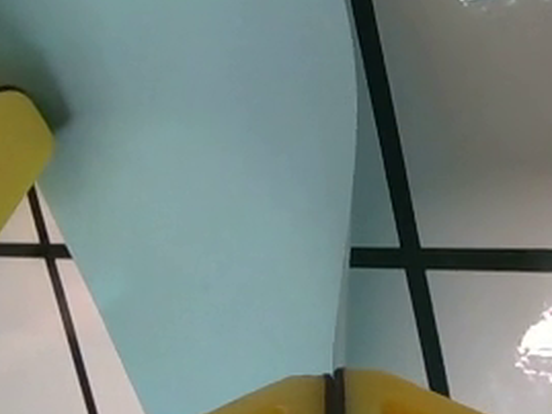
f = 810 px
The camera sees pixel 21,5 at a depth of 176 mm.
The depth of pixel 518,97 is 118 mm.
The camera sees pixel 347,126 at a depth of 137 mm.
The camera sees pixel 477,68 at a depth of 120 mm.
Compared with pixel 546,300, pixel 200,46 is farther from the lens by 23 mm.
